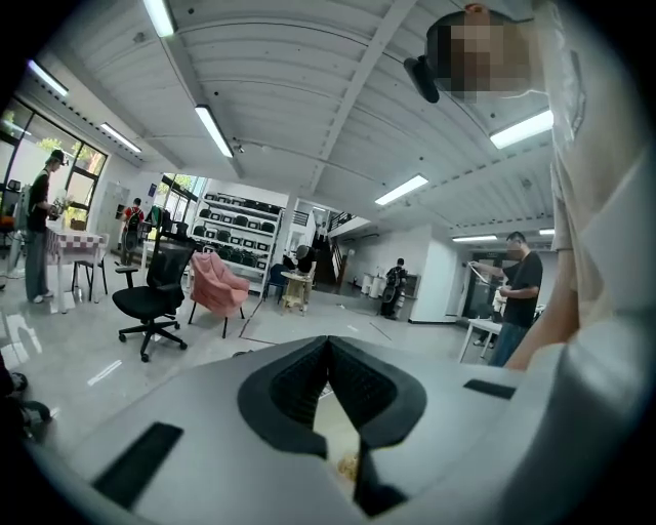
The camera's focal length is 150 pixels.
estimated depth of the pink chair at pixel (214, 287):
144.1 centimeters
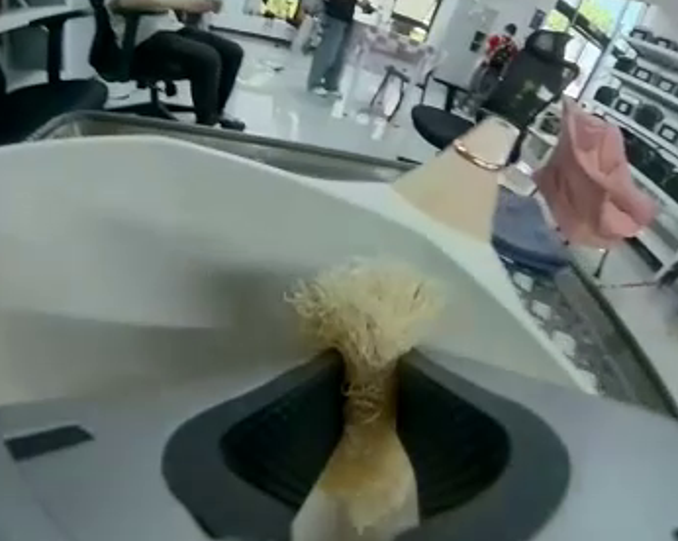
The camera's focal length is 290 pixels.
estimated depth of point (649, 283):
172.4 centimeters
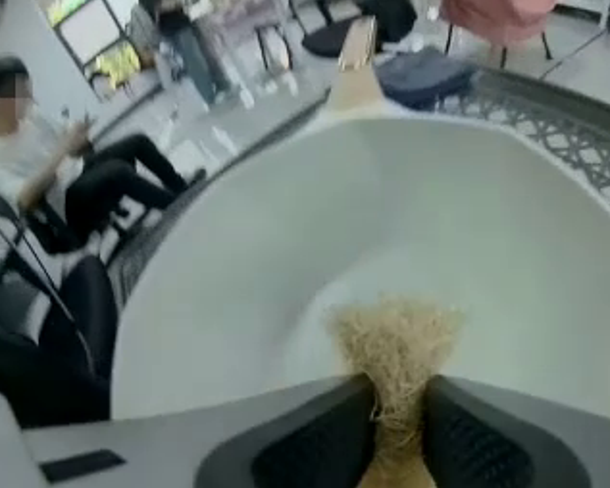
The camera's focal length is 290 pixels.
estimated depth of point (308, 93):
225.8 centimeters
